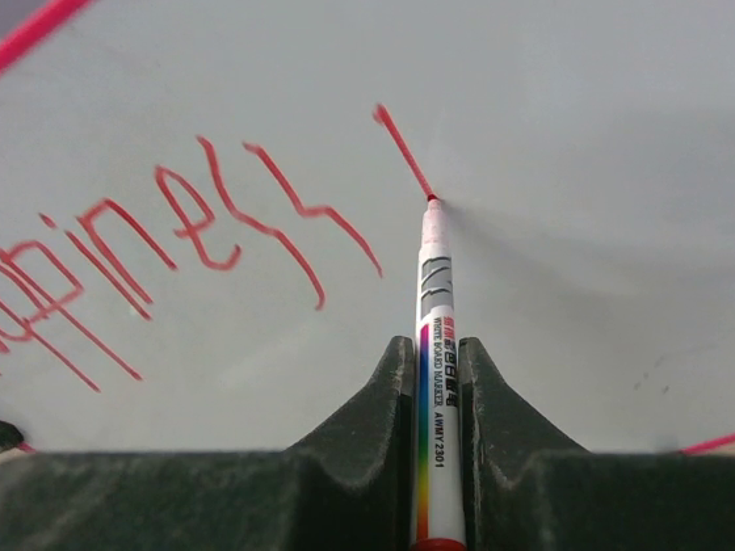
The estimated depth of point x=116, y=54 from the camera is 188 mm.
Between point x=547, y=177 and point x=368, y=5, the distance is 76 mm.
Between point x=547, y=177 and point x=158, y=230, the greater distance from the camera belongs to point x=158, y=230.
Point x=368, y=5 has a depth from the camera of 164 mm.
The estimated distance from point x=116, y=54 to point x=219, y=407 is 160 mm.
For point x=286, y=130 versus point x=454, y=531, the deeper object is point x=286, y=130.
